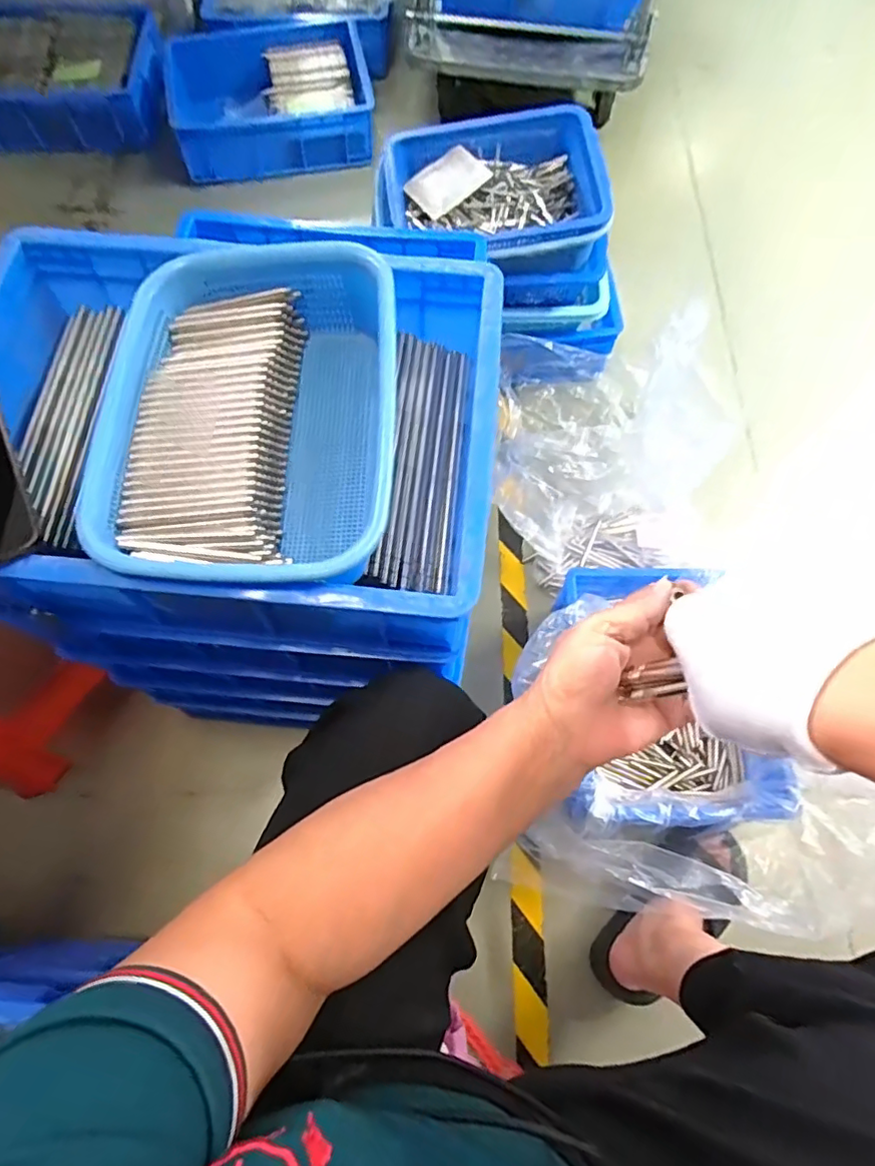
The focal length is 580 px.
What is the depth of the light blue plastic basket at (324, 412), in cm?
44.8
